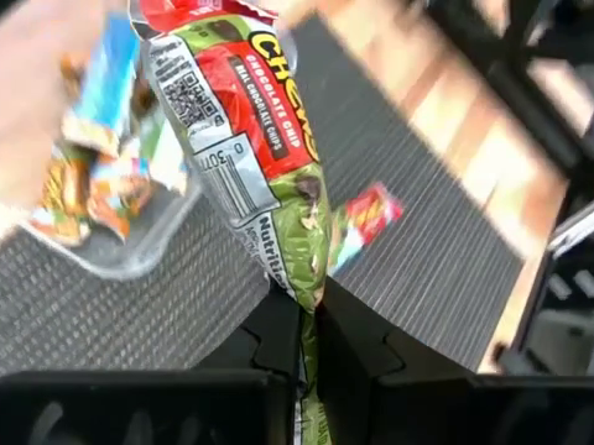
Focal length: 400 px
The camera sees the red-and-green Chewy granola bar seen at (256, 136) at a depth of 85 mm.
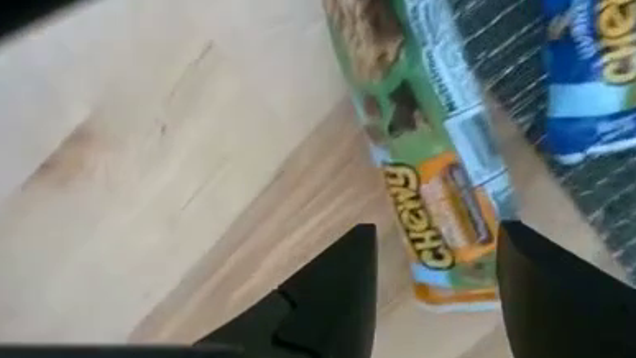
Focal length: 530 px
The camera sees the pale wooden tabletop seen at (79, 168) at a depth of 181 mm.
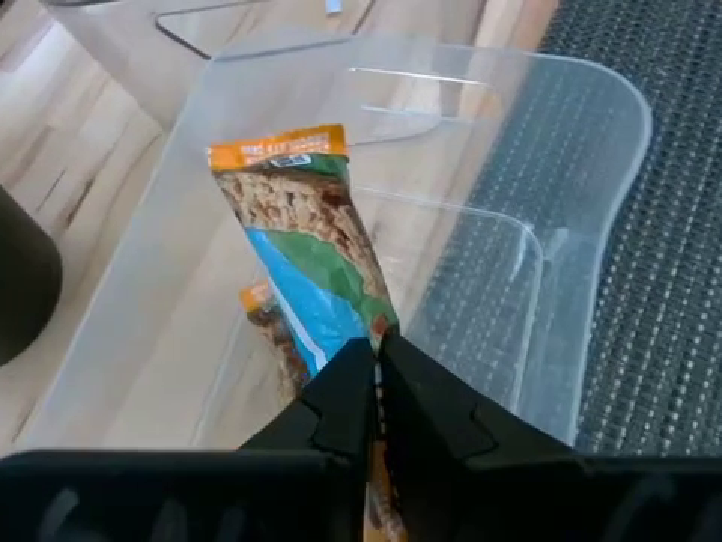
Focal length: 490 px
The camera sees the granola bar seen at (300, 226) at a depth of 111 mm.
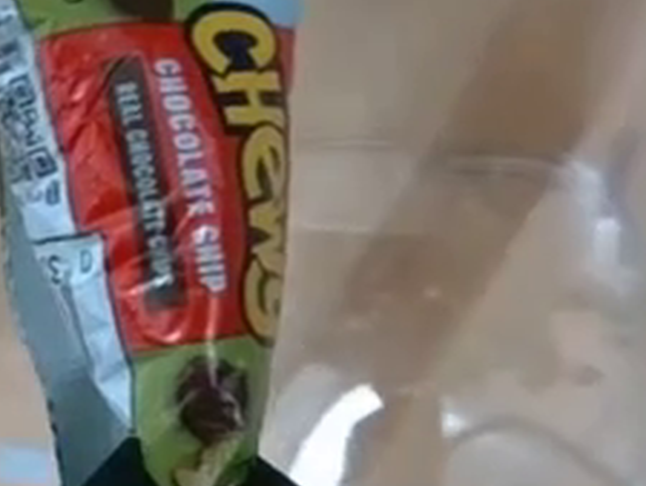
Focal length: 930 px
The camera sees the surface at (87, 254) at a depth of 91 mm.
